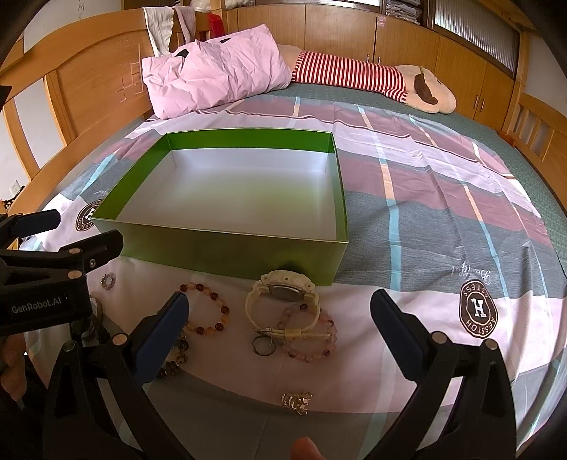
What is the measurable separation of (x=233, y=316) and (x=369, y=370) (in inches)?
5.42

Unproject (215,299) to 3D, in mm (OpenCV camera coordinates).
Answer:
(-65, 69, 205)

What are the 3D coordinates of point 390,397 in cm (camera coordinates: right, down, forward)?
(9.9, 15.0, 13.4)

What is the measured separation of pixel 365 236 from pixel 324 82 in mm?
890

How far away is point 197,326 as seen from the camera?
185 millimetres

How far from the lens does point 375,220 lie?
0.27m

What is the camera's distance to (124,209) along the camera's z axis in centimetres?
24.3

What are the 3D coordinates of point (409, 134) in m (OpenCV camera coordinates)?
(0.350, -0.259, 0.475)

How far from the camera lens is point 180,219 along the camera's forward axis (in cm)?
27.6

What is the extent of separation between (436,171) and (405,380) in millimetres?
403

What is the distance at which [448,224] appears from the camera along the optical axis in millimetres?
263

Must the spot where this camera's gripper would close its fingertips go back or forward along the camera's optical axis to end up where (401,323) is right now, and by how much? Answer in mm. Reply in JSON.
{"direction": "back", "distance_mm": 56}

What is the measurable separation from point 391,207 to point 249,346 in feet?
0.85

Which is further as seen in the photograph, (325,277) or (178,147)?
(178,147)

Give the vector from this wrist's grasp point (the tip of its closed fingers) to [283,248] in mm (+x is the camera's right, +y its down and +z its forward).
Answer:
(2, -22, 43)

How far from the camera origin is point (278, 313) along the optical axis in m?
0.20

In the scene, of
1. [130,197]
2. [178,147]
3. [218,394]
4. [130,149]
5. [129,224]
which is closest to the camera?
[218,394]

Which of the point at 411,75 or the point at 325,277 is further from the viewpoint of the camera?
the point at 411,75

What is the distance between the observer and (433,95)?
25.36 inches

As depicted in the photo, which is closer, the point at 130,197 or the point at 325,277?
the point at 325,277

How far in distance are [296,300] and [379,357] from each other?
0.10m

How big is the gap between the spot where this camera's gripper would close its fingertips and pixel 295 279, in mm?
52

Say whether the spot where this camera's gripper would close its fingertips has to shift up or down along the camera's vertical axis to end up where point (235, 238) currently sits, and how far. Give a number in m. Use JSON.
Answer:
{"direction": "up", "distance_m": 0.030}

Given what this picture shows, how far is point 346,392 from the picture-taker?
5.63 inches

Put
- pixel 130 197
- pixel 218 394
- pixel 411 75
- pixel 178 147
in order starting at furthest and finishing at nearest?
pixel 411 75 → pixel 178 147 → pixel 130 197 → pixel 218 394

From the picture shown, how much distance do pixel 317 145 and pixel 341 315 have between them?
23.8cm

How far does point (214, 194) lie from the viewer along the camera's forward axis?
30.8 centimetres
